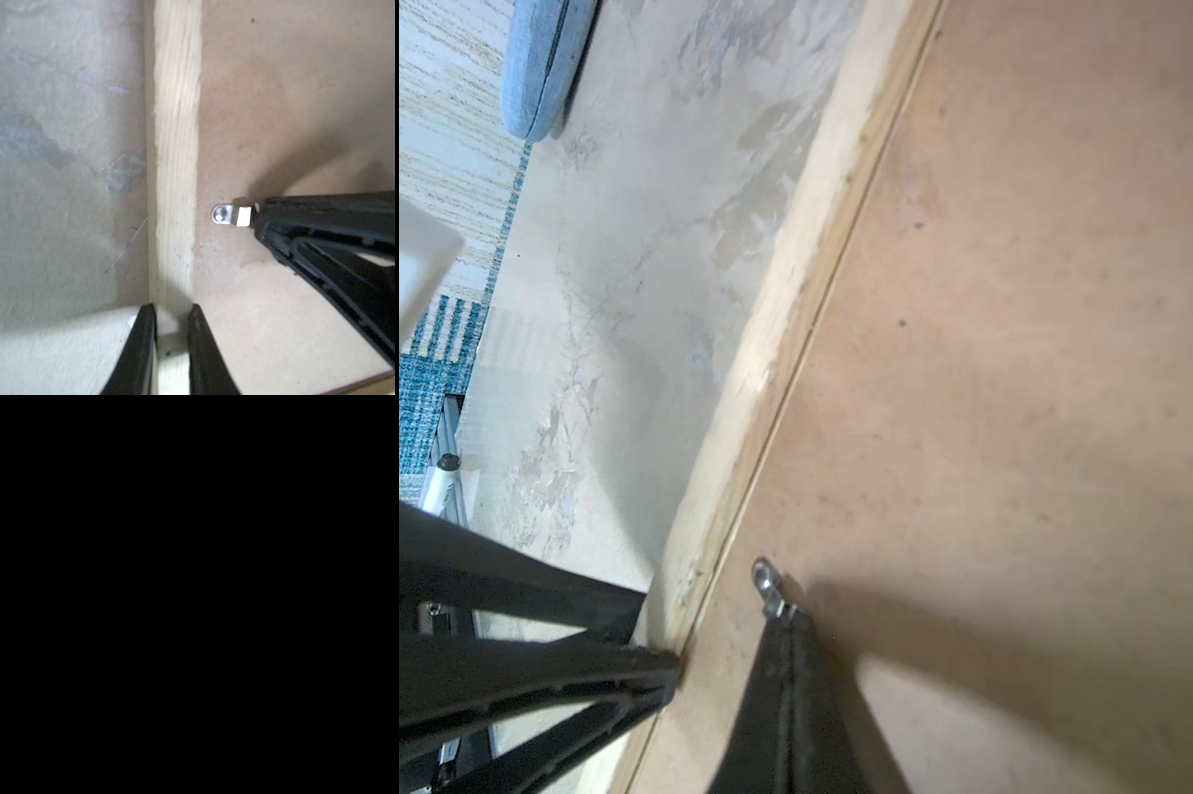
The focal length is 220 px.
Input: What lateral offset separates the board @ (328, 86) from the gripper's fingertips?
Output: Right 69 mm
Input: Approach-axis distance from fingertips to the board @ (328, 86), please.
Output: 40 mm
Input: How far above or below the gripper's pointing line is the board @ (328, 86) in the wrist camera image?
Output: Up 83 mm
